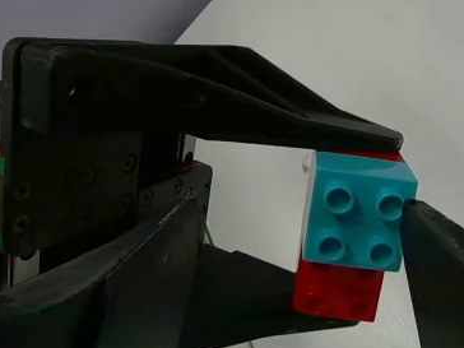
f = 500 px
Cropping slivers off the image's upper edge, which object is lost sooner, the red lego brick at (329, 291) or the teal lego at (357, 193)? the teal lego
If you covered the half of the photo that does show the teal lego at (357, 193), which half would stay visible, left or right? left
